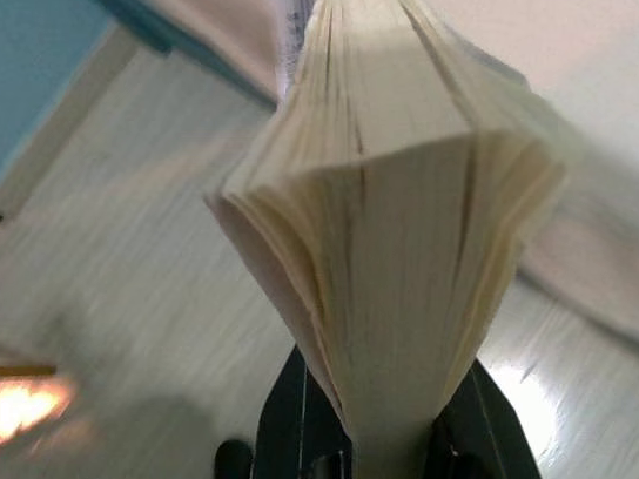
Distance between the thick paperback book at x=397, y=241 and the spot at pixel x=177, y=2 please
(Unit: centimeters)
43.5 cm.
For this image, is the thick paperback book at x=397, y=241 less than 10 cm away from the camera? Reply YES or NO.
YES.
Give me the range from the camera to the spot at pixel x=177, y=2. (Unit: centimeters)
41.6 cm.
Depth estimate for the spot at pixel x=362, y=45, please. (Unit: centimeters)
7.4 cm.
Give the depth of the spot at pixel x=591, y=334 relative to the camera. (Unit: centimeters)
61.7 cm.
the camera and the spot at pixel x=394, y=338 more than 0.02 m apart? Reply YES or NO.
YES.
